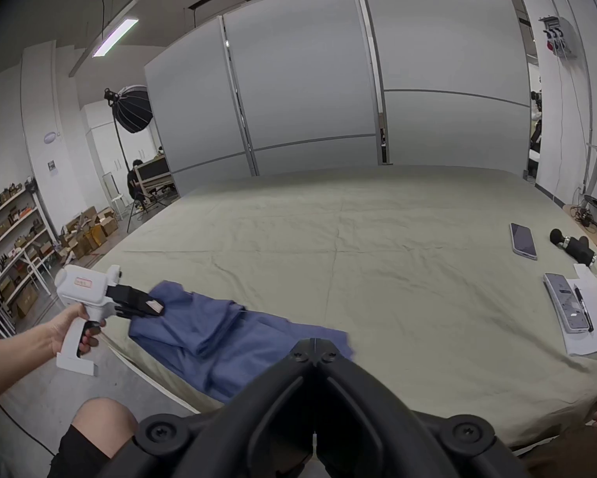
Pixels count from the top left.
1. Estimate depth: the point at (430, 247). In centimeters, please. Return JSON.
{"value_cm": 46.1}
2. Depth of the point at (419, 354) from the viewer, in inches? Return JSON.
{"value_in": 10.6}
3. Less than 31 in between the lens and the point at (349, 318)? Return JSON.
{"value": true}
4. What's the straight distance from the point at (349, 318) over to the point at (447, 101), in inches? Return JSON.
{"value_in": 61.0}
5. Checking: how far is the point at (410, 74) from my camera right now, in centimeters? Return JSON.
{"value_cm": 106.0}
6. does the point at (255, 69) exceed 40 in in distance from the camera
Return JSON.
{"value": true}
